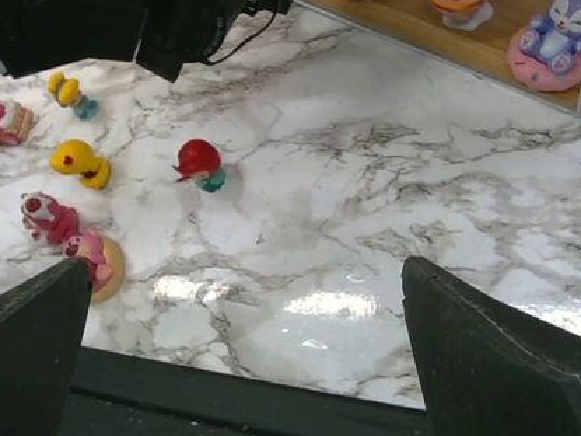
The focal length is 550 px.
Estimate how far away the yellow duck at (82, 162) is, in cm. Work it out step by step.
Physical span ≈ 5.5 cm
Edge pixels: (56, 149), (109, 177)
Span in pixels = √((109 - 56)² + (177 - 149)²) = 60 px
Distance from the camera = focal length · physical span / span in pixels = 550 · 5.5 / 60 = 50.4 cm
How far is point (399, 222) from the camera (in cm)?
41.7
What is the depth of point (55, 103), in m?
0.609
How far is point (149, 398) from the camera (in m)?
0.439
